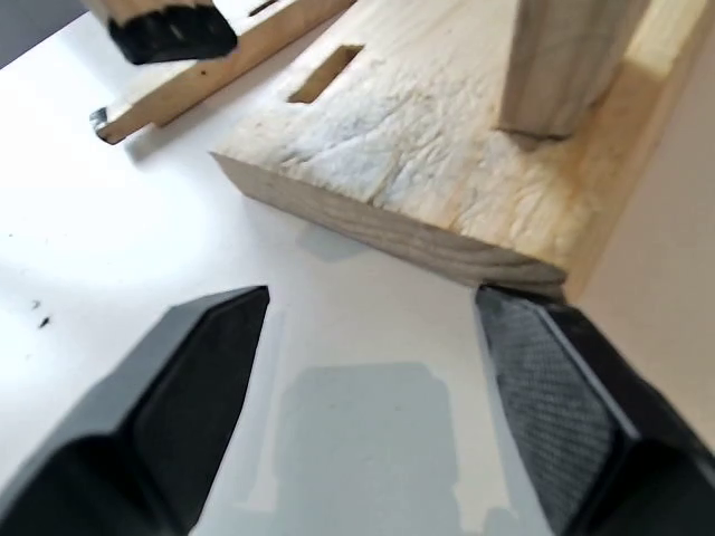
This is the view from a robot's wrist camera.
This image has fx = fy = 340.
* **estimated depth of point column 383, row 93:** 12 cm
* **point column 547, row 115 depth (from camera):** 8 cm
* **point column 468, row 427 distance from viewpoint:** 8 cm
